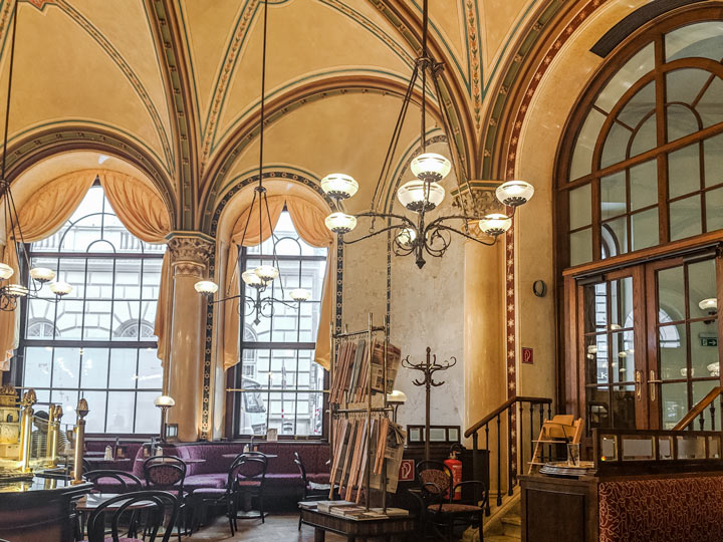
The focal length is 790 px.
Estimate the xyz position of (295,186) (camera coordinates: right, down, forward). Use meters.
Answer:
(-1.07, -1.38, 12.81)

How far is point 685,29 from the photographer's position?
7.75 metres

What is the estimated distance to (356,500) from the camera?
5.48 meters

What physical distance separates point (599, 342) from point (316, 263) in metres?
5.98

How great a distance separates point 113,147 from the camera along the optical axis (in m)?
12.3

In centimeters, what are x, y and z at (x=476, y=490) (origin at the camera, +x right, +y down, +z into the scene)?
(122, 232, 833)

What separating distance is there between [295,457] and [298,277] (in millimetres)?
3371

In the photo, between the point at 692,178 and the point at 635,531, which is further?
the point at 692,178

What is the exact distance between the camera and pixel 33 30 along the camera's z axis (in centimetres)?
1070

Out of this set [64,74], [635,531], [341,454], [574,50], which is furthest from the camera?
[64,74]

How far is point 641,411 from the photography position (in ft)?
24.9

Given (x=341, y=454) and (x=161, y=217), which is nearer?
(x=341, y=454)

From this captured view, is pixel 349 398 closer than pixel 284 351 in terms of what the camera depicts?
Yes

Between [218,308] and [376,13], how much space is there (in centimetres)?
532

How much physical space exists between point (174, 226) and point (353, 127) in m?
3.14

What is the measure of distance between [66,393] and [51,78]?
198 inches

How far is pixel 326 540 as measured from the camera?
8266mm

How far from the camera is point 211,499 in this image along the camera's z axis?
31.3ft

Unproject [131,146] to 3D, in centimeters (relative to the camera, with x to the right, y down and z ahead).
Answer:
(-358, -194, 1225)

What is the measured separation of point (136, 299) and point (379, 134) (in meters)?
4.89

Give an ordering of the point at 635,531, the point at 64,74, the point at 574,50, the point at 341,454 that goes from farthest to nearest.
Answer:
the point at 64,74
the point at 574,50
the point at 341,454
the point at 635,531

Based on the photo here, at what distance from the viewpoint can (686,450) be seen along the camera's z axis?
5.43 m

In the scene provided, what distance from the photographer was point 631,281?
26.1ft
